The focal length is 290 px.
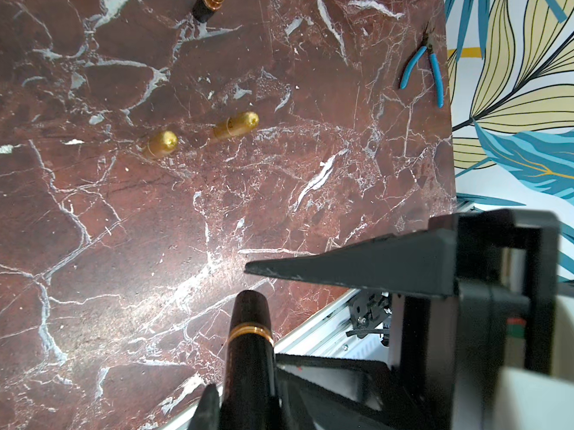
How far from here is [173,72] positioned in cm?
29.1

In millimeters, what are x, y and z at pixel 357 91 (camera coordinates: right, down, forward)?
(101, -171, 460)

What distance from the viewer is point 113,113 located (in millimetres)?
258

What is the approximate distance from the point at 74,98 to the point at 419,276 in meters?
0.291

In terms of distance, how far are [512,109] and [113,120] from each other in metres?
0.683

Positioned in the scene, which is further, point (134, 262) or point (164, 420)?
point (164, 420)

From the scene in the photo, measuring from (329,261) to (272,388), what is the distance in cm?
4.8

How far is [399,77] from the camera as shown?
1.704ft

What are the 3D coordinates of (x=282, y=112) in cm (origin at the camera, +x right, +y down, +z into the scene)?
(-0.8, -12.0, 37.8)

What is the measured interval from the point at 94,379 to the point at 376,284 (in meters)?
0.299

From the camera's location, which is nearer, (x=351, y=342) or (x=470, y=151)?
(x=351, y=342)

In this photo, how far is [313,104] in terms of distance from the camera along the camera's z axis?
0.409m

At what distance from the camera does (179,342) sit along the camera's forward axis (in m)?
0.312

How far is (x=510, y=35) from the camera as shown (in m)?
0.581

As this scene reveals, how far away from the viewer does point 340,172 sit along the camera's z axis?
1.482 ft

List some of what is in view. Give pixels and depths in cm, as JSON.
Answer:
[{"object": "black lipstick", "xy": [248, 353], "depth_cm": 10.3}]

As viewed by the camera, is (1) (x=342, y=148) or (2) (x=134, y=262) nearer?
(2) (x=134, y=262)

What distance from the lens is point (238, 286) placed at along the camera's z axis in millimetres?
356
